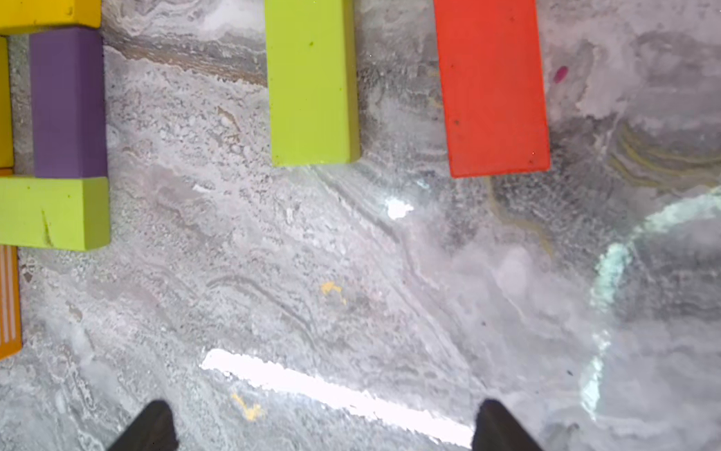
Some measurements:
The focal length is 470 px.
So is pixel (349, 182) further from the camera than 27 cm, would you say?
no
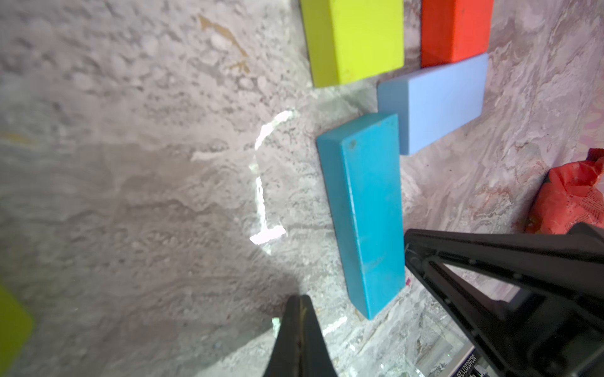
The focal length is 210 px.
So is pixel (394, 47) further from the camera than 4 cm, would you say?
yes
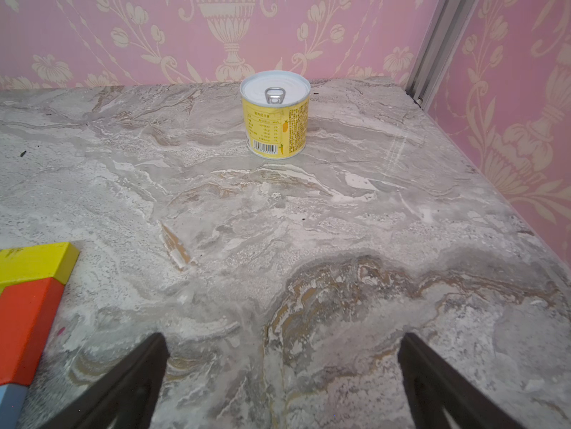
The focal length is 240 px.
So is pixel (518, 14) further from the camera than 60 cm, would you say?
no
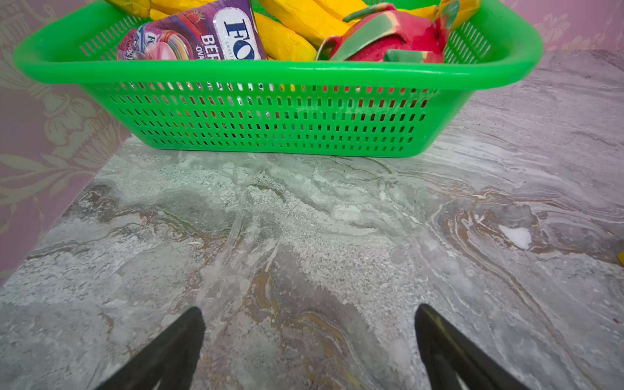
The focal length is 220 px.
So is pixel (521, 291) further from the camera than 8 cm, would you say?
yes
